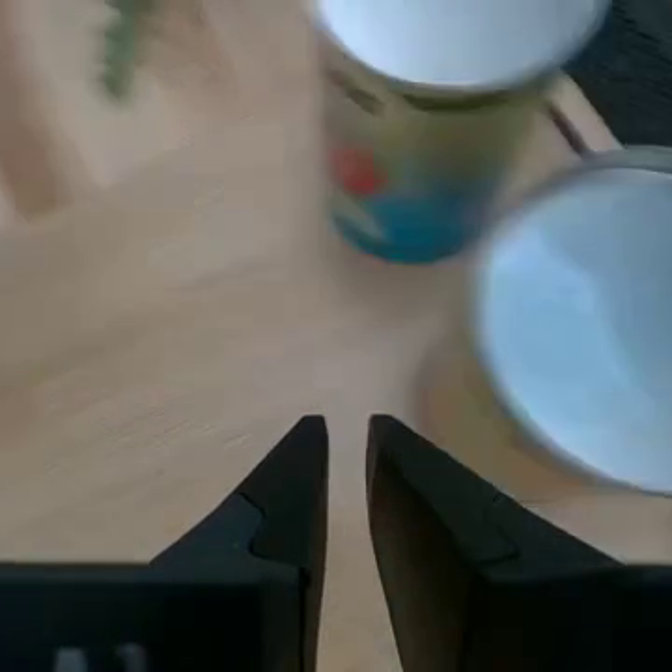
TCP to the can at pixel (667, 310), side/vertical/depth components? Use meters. Right 0.059 m / up 0.021 m / forward 0.011 m
